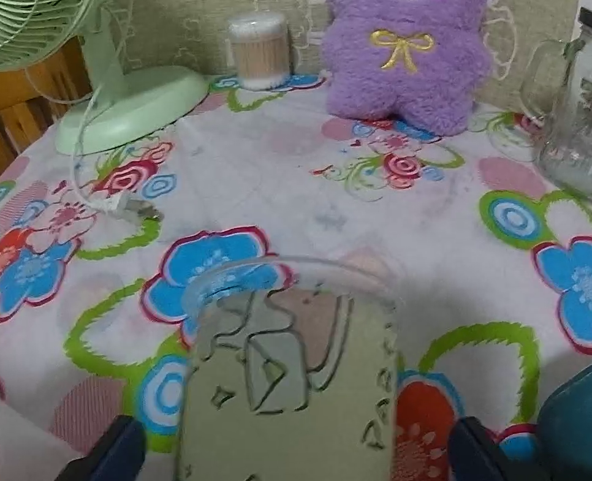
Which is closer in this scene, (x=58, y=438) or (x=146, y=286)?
(x=58, y=438)

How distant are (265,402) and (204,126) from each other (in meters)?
0.284

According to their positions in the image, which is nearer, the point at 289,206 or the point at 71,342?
the point at 71,342

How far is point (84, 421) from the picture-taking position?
0.452 feet

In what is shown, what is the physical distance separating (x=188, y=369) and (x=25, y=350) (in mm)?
143

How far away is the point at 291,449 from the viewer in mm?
73

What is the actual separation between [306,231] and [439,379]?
4.24 inches

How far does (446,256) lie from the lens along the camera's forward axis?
0.193 m

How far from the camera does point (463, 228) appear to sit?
0.683 ft

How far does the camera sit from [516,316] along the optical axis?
0.536 feet

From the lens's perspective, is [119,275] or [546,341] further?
[119,275]

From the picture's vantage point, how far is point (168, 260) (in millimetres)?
204

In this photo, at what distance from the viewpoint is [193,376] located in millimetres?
94

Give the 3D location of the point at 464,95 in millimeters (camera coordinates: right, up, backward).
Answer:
(130, 120, -263)

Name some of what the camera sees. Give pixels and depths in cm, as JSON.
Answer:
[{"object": "pale green printed sleeve", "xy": [290, 423], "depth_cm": 7.6}]

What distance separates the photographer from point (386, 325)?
0.100 metres

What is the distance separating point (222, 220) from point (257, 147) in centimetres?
8.4

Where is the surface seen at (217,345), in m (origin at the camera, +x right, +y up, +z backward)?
(-0.020, -0.027, -0.093)
